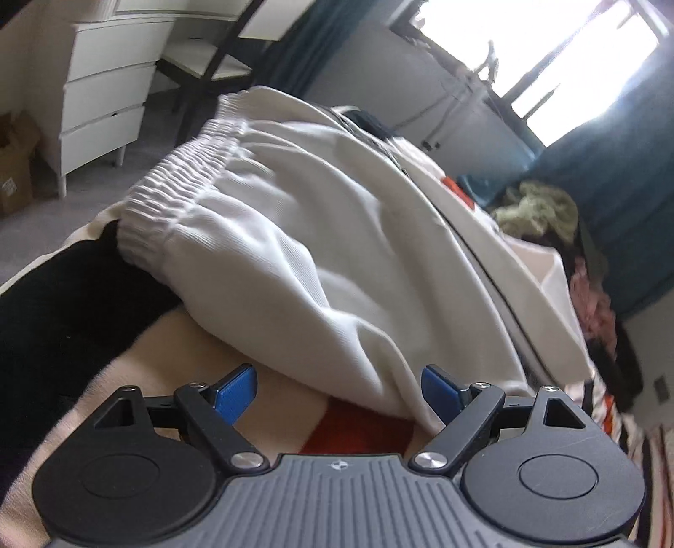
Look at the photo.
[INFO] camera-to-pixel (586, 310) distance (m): 1.16
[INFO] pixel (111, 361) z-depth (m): 0.13
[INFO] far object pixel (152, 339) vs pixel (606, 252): pixel (606, 252)
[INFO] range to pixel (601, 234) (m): 1.35
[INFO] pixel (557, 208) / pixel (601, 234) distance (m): 0.50
